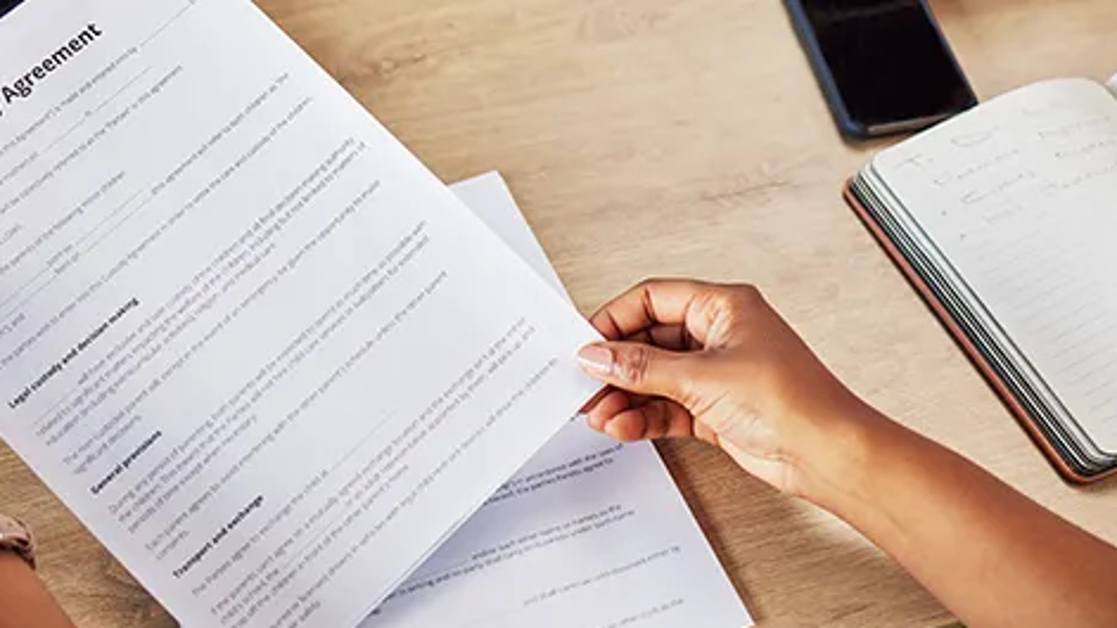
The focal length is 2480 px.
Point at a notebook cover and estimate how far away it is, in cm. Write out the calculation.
Position in the image: (985, 361)
Edges: (843, 190), (1096, 479)
Size in pixels = sqrt((1096 - 843)^2 + (479 - 190)^2) = 384 px
Real size ≈ 18.7 cm
Distance from the camera = focal length * real size / size in pixels = 2480 * 18.7 / 384 = 120.8 cm
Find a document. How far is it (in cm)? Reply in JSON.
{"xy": [506, 605], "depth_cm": 114.1}
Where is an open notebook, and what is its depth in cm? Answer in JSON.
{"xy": [1084, 231], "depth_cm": 124.3}
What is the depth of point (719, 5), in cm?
133.1
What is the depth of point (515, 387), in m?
1.162
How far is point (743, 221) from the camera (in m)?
1.261
